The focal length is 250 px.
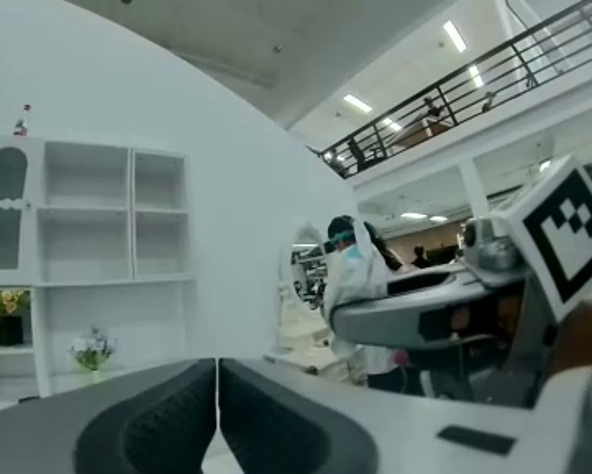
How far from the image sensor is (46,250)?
0.751 m

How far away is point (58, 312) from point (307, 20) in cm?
588.6

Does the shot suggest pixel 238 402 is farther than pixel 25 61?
No

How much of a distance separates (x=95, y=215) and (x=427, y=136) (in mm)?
4767

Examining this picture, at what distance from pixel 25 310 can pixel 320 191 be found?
223.5cm

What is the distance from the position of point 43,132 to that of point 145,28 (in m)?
4.108

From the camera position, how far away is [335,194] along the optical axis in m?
2.420

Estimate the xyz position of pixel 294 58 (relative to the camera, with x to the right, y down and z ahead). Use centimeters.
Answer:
(19.6, -398.0, 496.4)

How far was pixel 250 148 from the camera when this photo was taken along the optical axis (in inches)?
69.99

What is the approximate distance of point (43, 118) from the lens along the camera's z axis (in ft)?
2.540

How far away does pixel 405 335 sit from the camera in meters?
0.149

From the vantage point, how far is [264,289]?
1.607 metres

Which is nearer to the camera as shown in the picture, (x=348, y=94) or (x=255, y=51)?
(x=255, y=51)

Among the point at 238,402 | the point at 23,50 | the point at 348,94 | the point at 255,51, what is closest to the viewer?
the point at 238,402

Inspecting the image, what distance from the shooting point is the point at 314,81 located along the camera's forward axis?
4986mm

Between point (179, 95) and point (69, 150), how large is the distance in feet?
3.035

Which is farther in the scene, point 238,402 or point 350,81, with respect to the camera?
point 350,81

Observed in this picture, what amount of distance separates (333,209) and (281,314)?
112.1cm

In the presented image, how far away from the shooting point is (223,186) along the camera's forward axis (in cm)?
153.3

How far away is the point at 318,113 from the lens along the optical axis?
5910 mm

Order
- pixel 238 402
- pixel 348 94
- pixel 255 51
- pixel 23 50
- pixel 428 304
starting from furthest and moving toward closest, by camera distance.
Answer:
pixel 348 94, pixel 255 51, pixel 23 50, pixel 428 304, pixel 238 402

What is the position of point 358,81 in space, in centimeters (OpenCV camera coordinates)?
(152.0, -331.5, 505.5)

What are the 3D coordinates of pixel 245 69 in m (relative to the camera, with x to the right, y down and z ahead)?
(-0.917, -3.761, 4.854)
